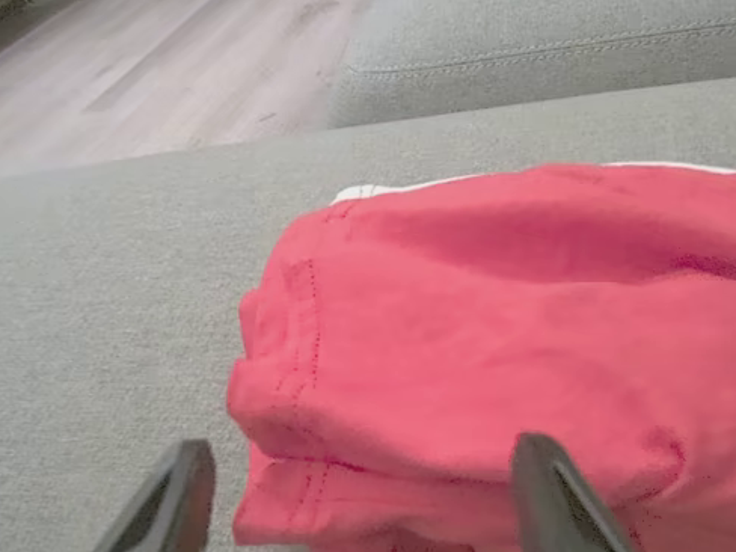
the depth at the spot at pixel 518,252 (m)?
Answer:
approx. 0.198 meters
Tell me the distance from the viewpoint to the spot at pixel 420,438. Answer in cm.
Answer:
approx. 14.5 centimeters
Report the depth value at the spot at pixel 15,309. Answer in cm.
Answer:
approx. 34.4 centimeters
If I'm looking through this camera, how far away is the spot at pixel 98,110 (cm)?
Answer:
approx. 188.8 centimeters
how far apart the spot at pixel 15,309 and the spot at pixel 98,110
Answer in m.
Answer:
approx. 1.675 meters
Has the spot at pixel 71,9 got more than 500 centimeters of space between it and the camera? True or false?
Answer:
false
